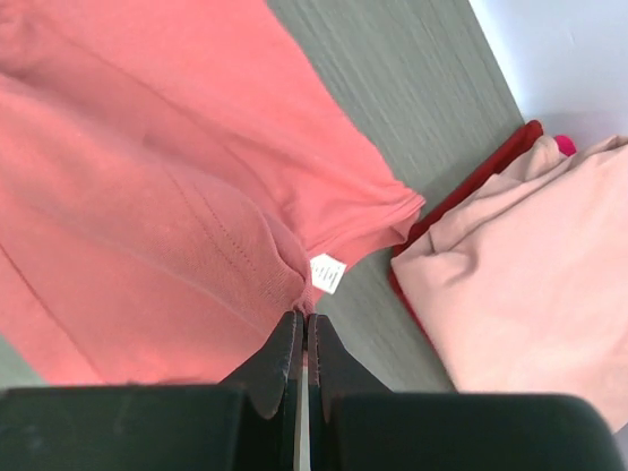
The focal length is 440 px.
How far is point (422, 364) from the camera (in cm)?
40.2
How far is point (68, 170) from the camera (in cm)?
21.7
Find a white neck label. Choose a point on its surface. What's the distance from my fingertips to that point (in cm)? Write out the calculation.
Where the fingertips would meet: at (305, 325), depth ≈ 14.9 cm
White neck label: at (327, 273), depth ≈ 34.8 cm
Forward = object depth - fingertip depth = 34.8 - 14.9 = 19.9 cm
Right of the fingertips ≈ 1.3 cm
Down from the fingertips ≈ -1.6 cm
Distance = √(forward² + right² + down²) = √(19.9² + 1.3² + (-1.6)²) = 20.0 cm
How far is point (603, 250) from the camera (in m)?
0.369
